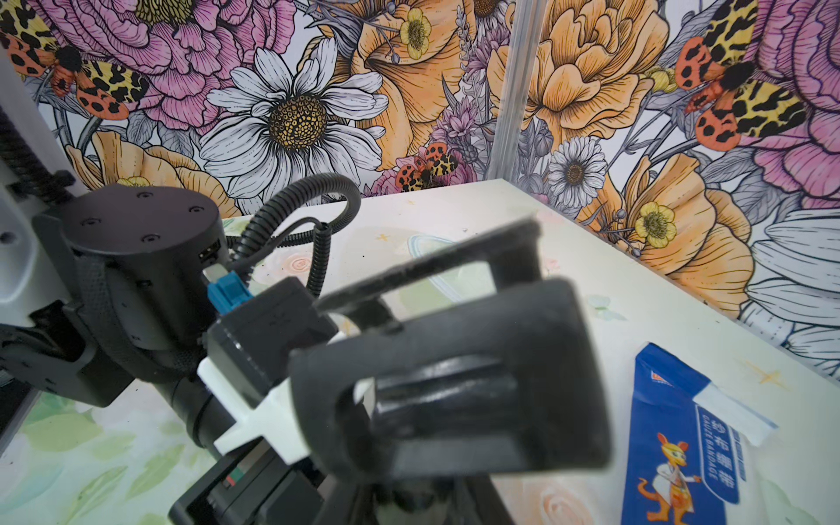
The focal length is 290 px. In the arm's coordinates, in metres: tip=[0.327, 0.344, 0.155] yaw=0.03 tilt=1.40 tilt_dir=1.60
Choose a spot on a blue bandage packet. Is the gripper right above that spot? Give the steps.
Blue bandage packet: pixel (672, 445)
Where the gripper would land: (414, 442)
Error right in the image ≈ 0.184 m
Error up in the image ≈ 0.056 m
Image right, in the arm's axes = (cos(yaw), sin(yaw)) = (cos(0.03), sin(0.03)) = (1.000, 0.030)
Image up, in the arm's axes = (-sin(yaw), cos(yaw)) = (-0.030, 1.000)
Move = error right × image right + error up × image up = 0.184 × (1.000, 0.030) + 0.056 × (-0.030, 1.000) = (0.182, 0.062) m
Goal = tip + move = (0.327, 0.344) + (0.182, 0.062) = (0.509, 0.406) m
Distance to move = √(0.182² + 0.062²) = 0.192 m
Lined up (within 0.02 m)? 0.192 ≥ 0.02, so no
